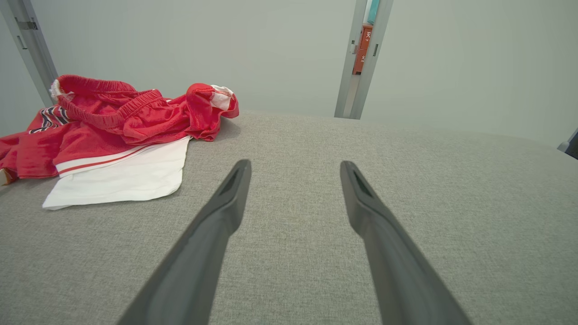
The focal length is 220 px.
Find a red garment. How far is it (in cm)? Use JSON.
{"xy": [107, 118], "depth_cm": 26.5}
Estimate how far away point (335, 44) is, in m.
0.674
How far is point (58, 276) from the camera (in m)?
0.170
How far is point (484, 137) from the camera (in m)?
0.461
